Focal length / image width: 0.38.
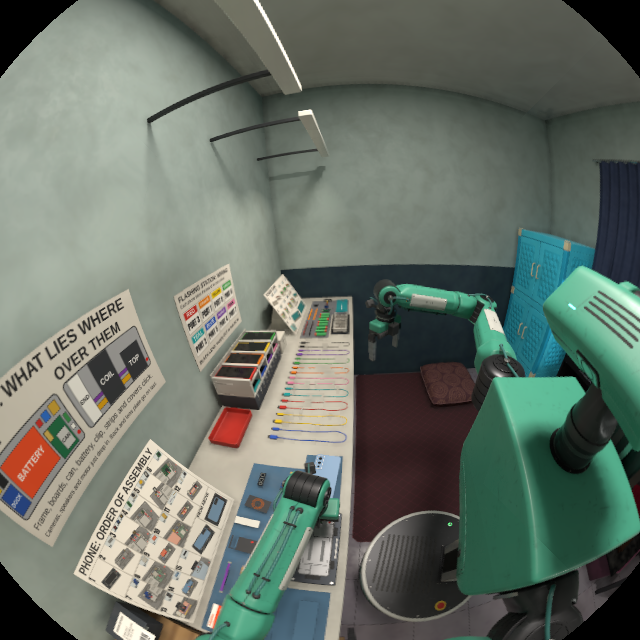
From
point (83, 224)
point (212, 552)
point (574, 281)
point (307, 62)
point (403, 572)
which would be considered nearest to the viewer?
point (574, 281)

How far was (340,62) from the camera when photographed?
0.863 m

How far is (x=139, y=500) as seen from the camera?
1.068 ft

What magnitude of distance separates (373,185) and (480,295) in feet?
3.947

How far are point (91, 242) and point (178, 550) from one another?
74.5 centimetres

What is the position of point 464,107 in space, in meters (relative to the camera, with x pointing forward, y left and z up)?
(1.092, -1.102, 1.621)

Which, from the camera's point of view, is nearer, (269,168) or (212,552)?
(212,552)

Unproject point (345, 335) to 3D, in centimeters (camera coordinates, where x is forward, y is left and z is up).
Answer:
(136.4, -14.5, -8.8)

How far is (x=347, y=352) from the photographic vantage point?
1.209 metres

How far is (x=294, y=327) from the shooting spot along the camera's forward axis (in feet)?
4.729

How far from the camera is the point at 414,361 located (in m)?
2.121

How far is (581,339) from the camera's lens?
4.71 inches

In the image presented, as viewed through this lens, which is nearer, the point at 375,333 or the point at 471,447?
the point at 471,447

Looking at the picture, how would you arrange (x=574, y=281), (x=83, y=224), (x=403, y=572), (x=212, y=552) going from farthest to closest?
(x=403, y=572)
(x=212, y=552)
(x=83, y=224)
(x=574, y=281)

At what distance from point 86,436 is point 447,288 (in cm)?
220.1

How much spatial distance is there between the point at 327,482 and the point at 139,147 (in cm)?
95.6

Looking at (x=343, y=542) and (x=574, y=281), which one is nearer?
(x=574, y=281)

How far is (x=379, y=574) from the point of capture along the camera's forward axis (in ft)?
1.890

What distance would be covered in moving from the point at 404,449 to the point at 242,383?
125.1cm

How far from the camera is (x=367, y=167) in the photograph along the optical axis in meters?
1.457

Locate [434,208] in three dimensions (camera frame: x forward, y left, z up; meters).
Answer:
(1.522, -0.848, 0.825)

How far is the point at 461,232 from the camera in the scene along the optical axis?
1.565 metres

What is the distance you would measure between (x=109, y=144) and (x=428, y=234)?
1.879m
